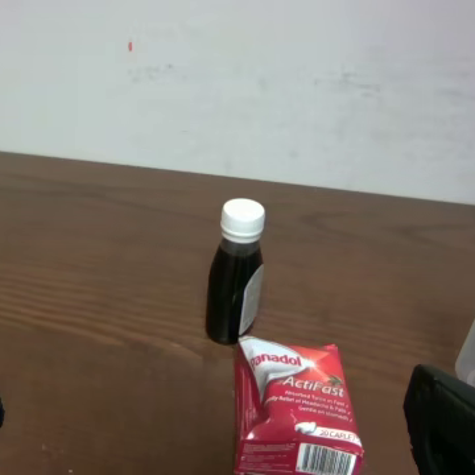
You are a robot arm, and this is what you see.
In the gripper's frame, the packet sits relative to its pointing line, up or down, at 0.13 metres down.
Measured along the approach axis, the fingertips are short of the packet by 0.10 metres.
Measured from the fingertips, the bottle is 0.22 metres away.
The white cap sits 0.21 metres from the gripper's fingertips.
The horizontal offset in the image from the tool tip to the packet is 0.06 metres right.
